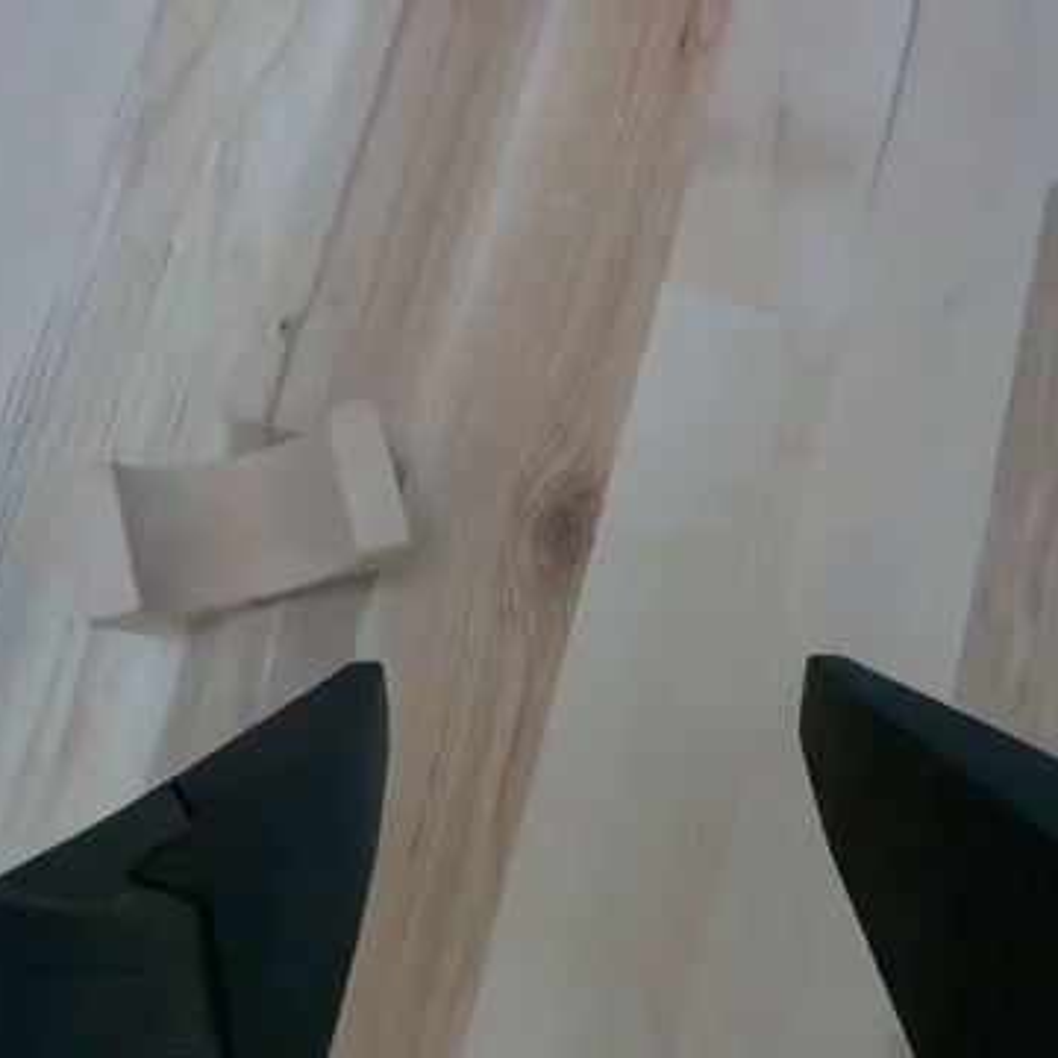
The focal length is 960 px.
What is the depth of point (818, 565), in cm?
21.5
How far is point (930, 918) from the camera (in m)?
0.080
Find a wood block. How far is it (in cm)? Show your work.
Position in the image: (213, 539)
Endpoints: (70, 561), (395, 480)
Size in the image = sqrt((395 - 70)^2 + (561 - 480)^2) = 335 px
True size ≈ 6.3 cm
Depth = focal length * true size / size in the image = 960 * 6.3 / 335 = 18.1 cm
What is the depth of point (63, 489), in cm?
20.3
